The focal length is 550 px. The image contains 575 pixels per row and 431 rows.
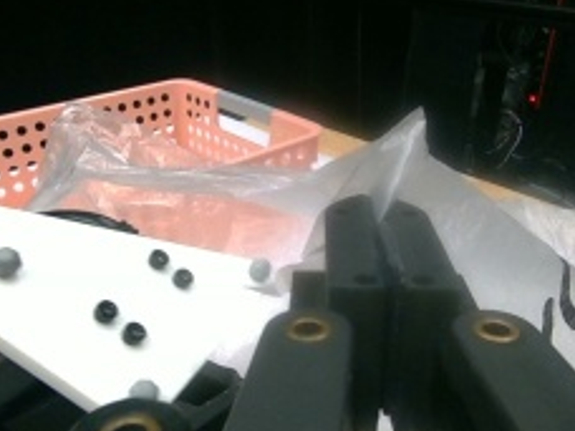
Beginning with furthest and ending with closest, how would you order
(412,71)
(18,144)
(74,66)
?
1. (412,71)
2. (74,66)
3. (18,144)

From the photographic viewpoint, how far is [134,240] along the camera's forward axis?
0.432 ft

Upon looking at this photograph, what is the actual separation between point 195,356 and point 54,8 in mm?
1225

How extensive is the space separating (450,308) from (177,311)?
0.223ft

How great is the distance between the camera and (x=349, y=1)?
1.447 m

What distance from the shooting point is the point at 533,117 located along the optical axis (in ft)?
6.264

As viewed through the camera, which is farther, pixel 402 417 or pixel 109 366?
pixel 109 366

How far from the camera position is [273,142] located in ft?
1.517

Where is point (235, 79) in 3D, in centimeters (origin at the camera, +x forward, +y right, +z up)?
(158.0, -14.3, 38.6)

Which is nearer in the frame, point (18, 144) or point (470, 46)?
point (18, 144)

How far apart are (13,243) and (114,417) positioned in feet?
0.219

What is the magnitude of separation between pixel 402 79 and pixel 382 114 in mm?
129

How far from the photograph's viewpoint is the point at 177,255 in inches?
5.39

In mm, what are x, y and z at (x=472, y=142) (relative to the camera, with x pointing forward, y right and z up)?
(1853, 640, 252)

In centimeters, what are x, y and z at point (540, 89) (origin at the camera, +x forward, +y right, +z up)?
(191.0, 91.0, 45.2)

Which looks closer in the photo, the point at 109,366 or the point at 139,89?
the point at 109,366

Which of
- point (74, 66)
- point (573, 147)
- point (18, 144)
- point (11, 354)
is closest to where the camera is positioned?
point (11, 354)

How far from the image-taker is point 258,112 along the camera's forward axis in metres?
0.469

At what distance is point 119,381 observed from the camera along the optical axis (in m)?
0.107

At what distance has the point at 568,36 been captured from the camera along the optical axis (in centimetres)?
180.6

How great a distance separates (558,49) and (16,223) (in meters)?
2.080

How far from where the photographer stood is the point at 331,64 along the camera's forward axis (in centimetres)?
159.7

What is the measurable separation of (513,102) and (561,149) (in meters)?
0.246
